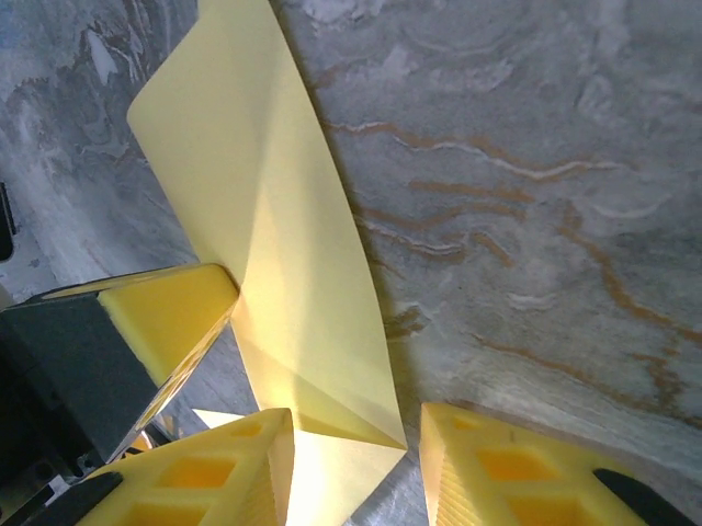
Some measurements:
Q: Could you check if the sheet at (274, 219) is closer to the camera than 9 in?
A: yes
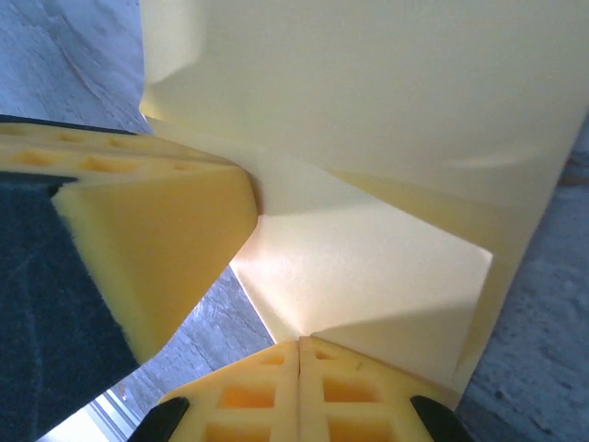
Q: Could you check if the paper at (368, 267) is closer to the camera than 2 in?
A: no
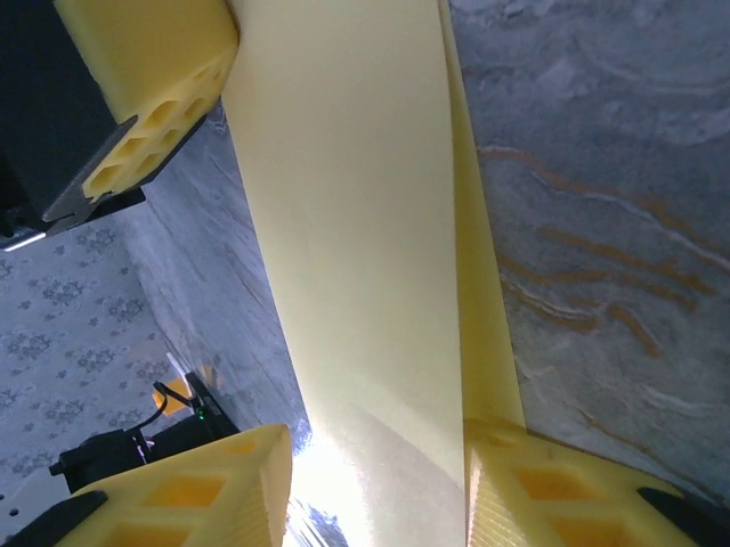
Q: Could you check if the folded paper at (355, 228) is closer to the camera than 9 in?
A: yes
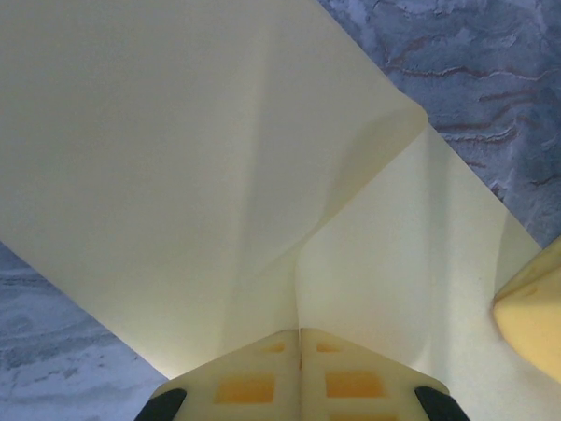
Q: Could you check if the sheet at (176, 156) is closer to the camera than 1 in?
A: no
